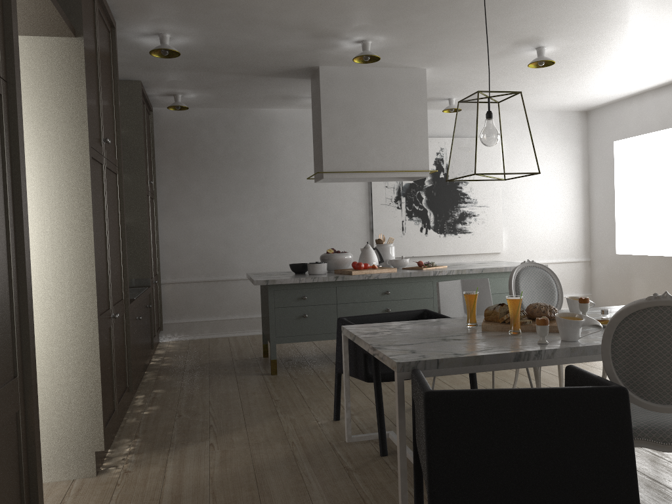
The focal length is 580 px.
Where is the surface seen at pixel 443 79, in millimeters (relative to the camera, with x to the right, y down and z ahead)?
(958, -1538, 5197)

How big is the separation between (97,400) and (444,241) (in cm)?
464

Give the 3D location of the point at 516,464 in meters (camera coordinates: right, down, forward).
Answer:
(0.49, 0.58, 1.60)

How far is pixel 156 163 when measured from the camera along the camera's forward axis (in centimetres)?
590

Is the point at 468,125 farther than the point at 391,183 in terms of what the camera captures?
No

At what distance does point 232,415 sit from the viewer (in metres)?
3.41

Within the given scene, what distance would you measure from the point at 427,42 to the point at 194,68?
181 cm

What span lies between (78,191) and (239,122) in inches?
145

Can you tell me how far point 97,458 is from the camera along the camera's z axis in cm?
263

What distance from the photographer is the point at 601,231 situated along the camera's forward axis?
6.77m

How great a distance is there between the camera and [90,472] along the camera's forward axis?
8.47ft

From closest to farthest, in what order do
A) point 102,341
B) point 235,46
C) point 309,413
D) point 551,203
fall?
point 102,341, point 309,413, point 235,46, point 551,203

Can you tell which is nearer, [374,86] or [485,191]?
[374,86]

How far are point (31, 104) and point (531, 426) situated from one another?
2.33 m

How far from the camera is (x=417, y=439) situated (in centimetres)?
190

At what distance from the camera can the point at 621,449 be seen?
1586mm

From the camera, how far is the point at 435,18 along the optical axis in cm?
368

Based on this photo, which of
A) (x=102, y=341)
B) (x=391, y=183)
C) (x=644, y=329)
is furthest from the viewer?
(x=391, y=183)

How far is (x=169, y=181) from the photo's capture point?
19.5ft

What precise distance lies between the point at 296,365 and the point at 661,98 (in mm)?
4471

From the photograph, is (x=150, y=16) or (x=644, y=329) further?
(x=150, y=16)

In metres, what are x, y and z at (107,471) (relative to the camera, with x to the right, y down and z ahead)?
(-1.04, 1.00, 2.64)

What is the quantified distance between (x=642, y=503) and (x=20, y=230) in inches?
90.7
